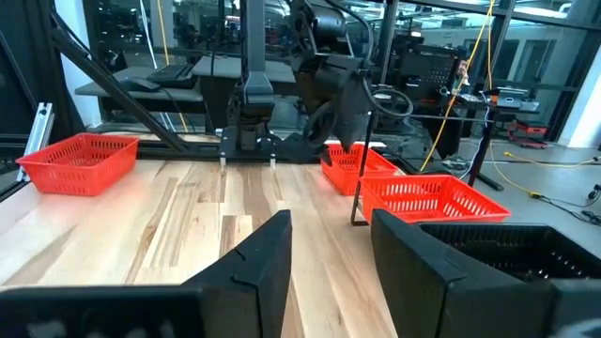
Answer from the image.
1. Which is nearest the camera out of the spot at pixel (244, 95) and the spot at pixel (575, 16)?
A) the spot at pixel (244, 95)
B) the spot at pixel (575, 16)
A) the spot at pixel (244, 95)
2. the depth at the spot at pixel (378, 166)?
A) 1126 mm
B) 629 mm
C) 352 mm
B) 629 mm
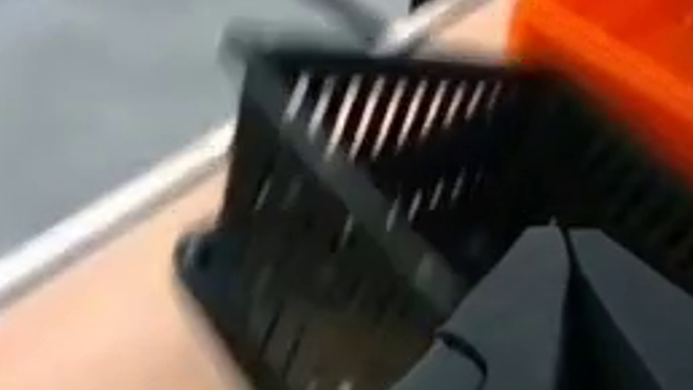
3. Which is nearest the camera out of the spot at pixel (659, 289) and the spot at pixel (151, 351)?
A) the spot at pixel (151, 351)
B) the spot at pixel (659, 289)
B) the spot at pixel (659, 289)
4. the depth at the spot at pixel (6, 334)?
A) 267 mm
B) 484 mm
A) 267 mm
